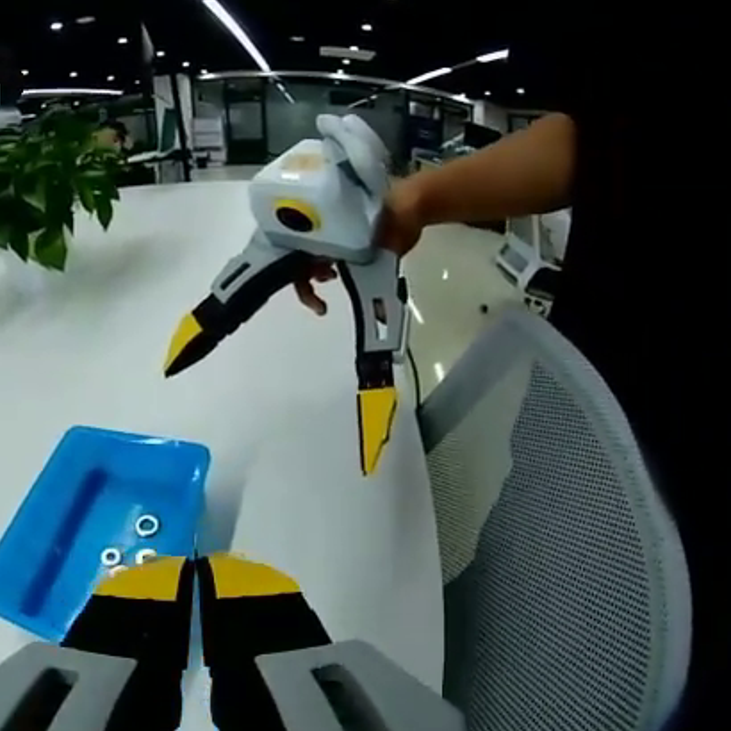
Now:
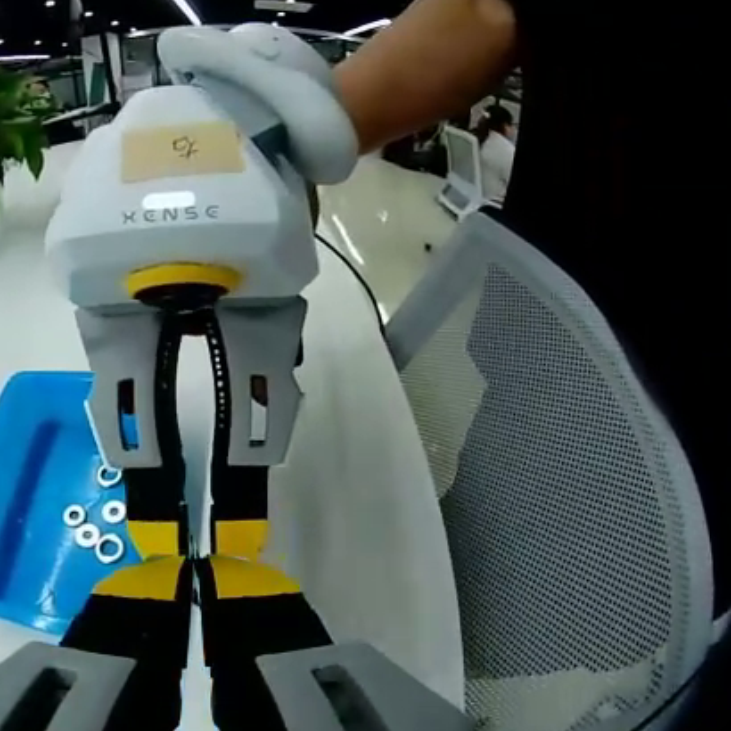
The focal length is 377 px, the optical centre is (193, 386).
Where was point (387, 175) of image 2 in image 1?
[452, 232]
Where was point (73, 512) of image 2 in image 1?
[111, 554]
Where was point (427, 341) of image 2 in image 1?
[458, 422]
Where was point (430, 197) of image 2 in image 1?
[489, 257]
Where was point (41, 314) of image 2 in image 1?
[102, 366]
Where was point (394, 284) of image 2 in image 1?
[448, 345]
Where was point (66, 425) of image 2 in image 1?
[113, 476]
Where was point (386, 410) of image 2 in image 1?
[409, 489]
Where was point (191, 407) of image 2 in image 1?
[229, 472]
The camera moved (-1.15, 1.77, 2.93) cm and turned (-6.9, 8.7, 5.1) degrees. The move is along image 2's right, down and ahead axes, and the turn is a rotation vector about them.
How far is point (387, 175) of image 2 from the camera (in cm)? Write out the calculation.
In image 1: (452, 232)
Lens distortion: too large to triangulate
Depth by eye ≈ 344.6 cm
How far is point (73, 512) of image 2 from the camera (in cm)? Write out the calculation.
In image 1: (111, 554)
Lens distortion: too large to triangulate
Depth by eye ≈ 23.4 cm
